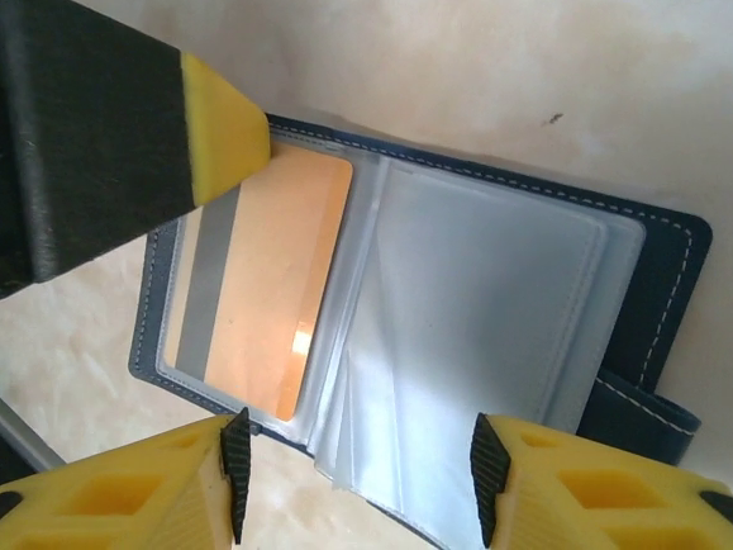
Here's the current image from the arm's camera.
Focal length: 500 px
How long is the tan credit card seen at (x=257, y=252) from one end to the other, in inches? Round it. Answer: 3 in
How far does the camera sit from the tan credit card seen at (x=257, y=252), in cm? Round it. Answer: 16 cm
